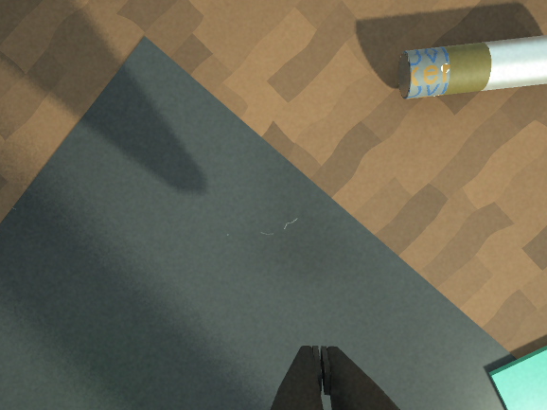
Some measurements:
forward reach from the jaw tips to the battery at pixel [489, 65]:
1.2 inches
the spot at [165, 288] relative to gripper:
left: 2.6 inches / up: 0.3 inches / forward: 1.9 inches
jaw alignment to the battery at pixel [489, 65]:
right: 2.6 inches / up: 4.0 inches
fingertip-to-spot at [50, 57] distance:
6.4 inches
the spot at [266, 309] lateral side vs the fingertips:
left
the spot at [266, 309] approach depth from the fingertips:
1.9 inches
